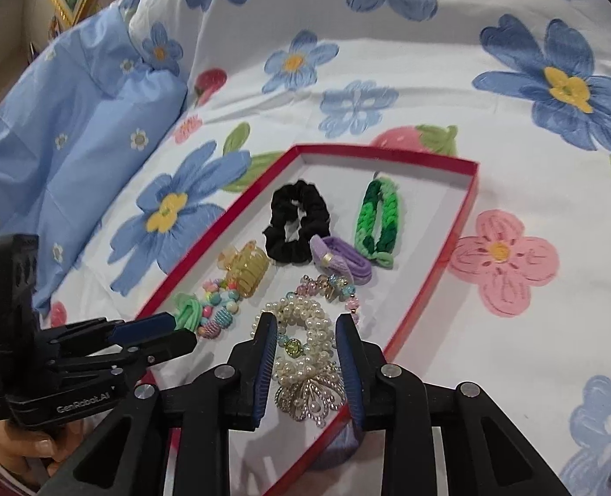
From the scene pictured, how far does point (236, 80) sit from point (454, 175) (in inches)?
18.54

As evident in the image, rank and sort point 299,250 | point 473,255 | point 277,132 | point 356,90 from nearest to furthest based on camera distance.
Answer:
point 473,255, point 299,250, point 356,90, point 277,132

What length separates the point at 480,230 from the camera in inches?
6.49

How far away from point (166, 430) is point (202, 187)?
341 mm

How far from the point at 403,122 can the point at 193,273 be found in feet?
0.907

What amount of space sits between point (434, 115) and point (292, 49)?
291 mm

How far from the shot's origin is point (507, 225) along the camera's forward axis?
155 millimetres

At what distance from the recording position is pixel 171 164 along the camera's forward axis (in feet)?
1.488

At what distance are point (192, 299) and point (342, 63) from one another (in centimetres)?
37.8

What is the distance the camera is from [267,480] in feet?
0.379

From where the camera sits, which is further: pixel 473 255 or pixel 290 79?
pixel 290 79

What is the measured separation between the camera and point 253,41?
39.2cm

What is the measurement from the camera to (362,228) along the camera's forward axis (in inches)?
7.98

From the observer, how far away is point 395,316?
0.517ft

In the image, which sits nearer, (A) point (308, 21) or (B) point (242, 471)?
(B) point (242, 471)

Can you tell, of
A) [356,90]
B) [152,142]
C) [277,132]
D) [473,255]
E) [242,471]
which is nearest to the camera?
[242,471]

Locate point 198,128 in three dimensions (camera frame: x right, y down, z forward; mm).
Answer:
(-215, -242, 473)

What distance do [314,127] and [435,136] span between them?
0.567 feet

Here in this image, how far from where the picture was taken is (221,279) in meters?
0.244

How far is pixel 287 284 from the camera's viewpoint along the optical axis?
0.212m

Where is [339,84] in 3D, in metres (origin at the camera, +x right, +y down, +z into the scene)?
(0.050, -0.234, 0.333)

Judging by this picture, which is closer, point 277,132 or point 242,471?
point 242,471

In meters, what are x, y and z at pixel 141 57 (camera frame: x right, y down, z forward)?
(-0.461, -0.545, 0.513)
